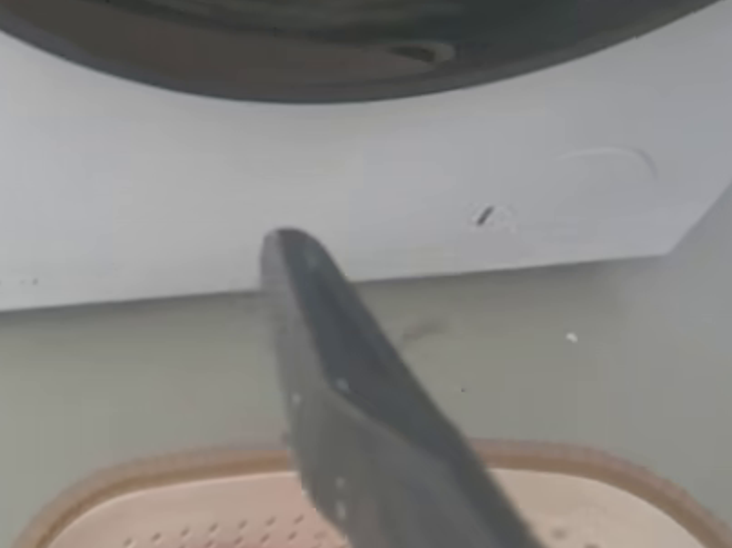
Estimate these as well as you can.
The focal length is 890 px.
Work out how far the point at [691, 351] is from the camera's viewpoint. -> 680 mm
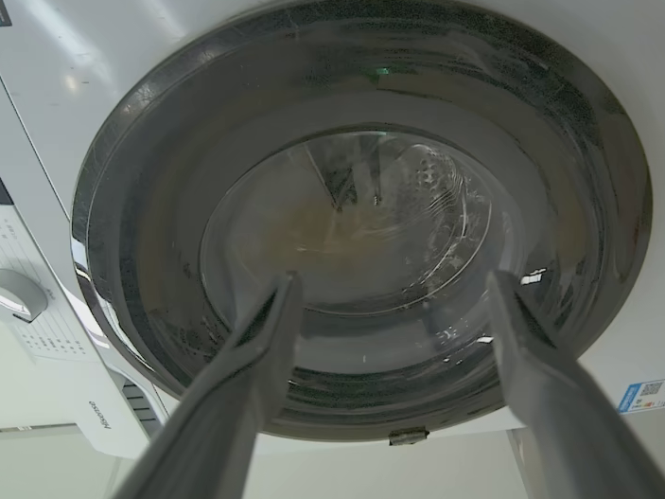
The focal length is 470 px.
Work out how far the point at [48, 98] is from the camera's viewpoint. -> 365 mm
